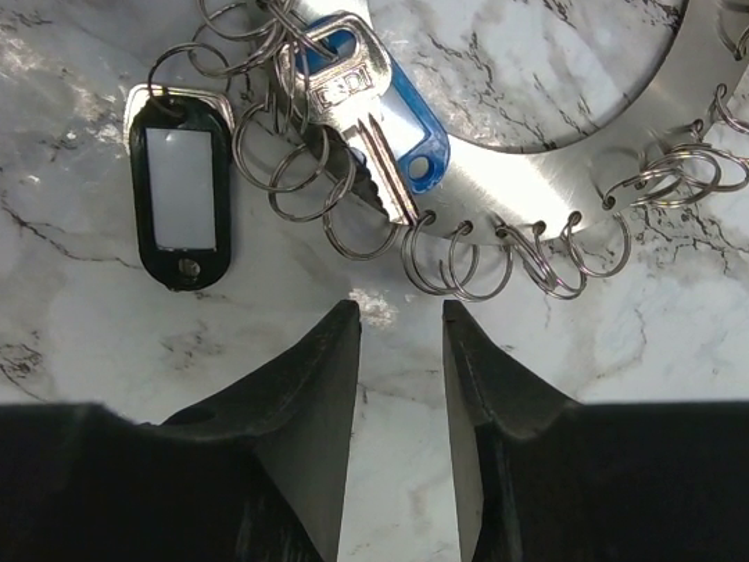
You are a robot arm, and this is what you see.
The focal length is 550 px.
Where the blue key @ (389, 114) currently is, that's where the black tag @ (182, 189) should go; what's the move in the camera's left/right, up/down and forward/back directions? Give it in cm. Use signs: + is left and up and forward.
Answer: [-5.0, 1.8, 0.0]
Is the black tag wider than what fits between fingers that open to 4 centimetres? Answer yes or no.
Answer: no
